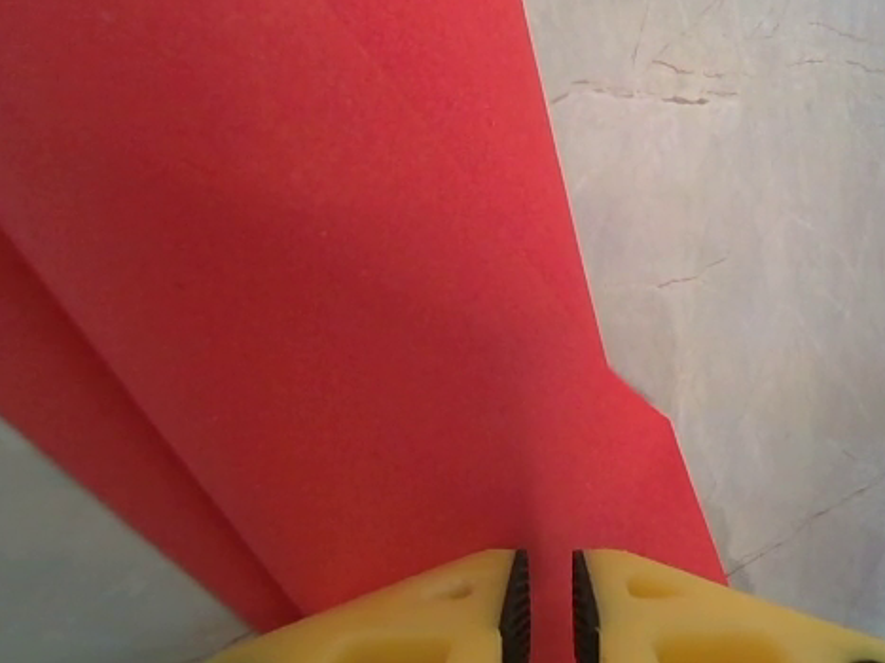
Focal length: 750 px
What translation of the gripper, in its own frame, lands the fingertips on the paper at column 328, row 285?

2.3 centimetres to the left, 4.0 centimetres up, 0.2 centimetres forward

